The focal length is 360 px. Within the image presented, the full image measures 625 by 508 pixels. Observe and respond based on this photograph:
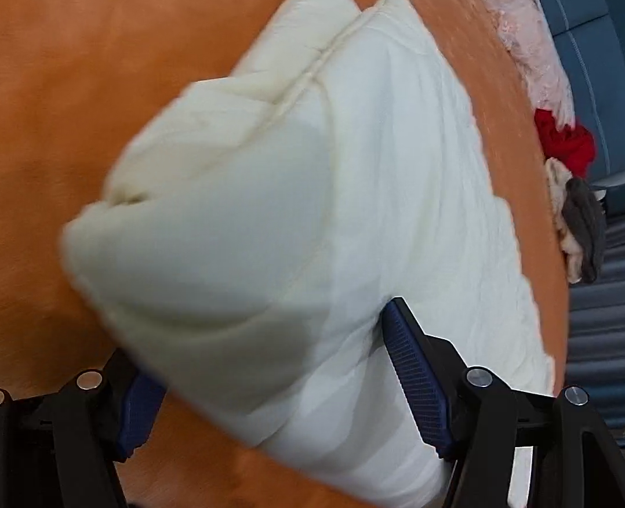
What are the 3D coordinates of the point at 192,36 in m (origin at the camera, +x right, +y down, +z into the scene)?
(-0.053, -0.096, 0.132)

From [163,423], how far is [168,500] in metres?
0.040

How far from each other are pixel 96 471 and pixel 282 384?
0.227ft

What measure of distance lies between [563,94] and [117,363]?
173.9 cm

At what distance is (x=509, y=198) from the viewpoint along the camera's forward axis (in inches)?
21.20

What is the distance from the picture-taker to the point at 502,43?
39.34 inches

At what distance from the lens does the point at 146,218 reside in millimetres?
82

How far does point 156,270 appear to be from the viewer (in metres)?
0.082

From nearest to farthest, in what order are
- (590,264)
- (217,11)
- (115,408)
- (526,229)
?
(115,408), (217,11), (526,229), (590,264)

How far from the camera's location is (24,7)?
7.5 cm

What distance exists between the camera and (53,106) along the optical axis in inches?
3.50

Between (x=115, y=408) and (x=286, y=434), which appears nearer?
(x=115, y=408)

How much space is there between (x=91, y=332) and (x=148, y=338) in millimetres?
26

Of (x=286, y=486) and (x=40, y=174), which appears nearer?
(x=40, y=174)

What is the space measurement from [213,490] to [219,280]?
10.9 cm

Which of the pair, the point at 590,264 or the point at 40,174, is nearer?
the point at 40,174

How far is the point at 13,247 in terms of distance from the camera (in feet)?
0.262

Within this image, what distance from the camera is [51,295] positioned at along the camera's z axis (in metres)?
0.088

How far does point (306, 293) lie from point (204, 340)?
3.2 cm

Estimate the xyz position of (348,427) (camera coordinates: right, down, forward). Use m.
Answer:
(0.015, 0.068, 0.128)

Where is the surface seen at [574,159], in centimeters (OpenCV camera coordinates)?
(115.6, -37.1, 121.9)

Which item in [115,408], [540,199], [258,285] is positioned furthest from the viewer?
[540,199]

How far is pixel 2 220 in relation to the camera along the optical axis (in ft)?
0.254
